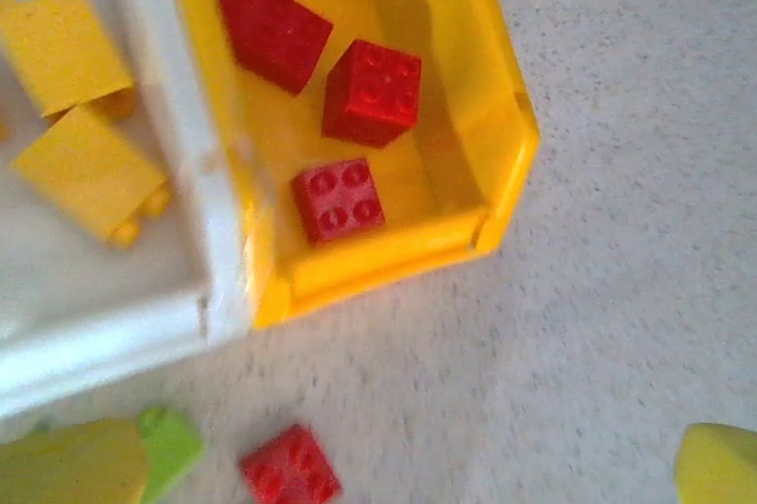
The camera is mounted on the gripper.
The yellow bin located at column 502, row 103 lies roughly 15.8 cm from the fingertips.
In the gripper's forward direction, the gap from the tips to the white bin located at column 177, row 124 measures 8.9 cm.
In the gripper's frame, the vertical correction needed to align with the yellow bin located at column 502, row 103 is 2.6 cm up.
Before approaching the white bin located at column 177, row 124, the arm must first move 6.8 cm to the left and 3.3 cm up.
